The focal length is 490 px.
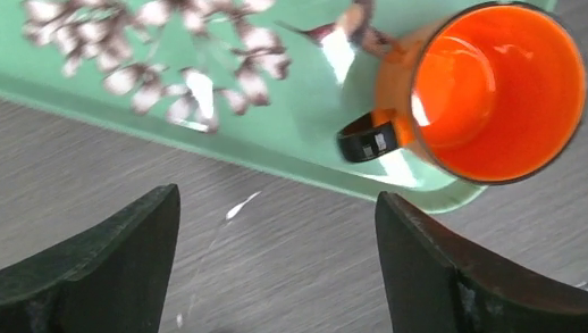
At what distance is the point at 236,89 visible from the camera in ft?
1.00

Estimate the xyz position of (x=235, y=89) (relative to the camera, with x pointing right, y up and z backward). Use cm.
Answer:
(-3.7, 4.9, -30.6)

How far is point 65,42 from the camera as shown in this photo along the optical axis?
29.4 cm

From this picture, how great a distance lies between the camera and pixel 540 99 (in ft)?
0.86

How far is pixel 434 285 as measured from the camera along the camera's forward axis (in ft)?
0.30

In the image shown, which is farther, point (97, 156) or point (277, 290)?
point (277, 290)

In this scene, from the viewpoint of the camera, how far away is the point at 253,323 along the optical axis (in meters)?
0.34

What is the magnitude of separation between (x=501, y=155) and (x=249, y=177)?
15.2 cm

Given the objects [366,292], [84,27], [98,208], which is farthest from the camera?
[366,292]

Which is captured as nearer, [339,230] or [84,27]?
[84,27]

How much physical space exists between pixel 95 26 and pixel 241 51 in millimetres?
90

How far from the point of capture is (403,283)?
4.50 inches

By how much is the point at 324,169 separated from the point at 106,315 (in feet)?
0.77

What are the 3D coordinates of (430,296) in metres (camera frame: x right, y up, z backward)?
(0.026, -0.024, -0.094)

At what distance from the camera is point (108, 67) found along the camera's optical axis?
0.30m

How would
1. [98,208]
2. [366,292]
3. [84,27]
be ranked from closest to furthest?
[84,27] → [98,208] → [366,292]

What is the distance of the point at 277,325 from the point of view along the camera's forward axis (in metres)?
0.34

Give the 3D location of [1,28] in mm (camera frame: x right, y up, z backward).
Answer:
(-179, 84, -290)

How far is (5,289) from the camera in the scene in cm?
7.1

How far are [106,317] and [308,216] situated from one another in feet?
0.80

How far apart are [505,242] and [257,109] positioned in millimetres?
192

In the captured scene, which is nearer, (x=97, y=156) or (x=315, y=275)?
(x=97, y=156)

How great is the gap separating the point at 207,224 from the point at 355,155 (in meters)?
0.12
